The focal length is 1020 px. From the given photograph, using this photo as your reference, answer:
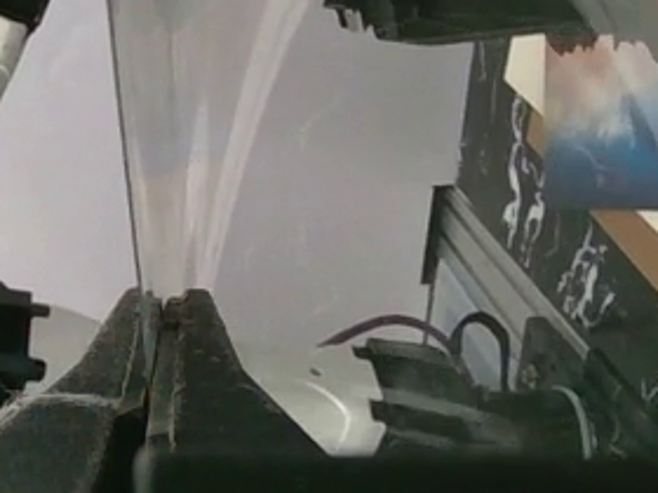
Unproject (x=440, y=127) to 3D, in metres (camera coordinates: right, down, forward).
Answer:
(0.090, -0.100, 0.859)

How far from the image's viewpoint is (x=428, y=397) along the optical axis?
1.936 feet

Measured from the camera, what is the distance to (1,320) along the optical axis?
1.678ft

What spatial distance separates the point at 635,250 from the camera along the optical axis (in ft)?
1.896

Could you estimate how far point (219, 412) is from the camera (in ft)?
0.311

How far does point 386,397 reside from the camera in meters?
0.573

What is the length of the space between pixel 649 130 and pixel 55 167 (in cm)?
47.0

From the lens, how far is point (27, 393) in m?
0.497

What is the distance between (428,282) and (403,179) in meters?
0.106

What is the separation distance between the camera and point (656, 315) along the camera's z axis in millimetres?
558

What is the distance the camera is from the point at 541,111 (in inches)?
27.15

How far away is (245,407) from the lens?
3.79 inches

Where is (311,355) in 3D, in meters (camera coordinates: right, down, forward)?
(-0.012, 0.061, 0.584)

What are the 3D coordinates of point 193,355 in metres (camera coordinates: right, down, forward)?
(-0.015, 0.012, 0.111)
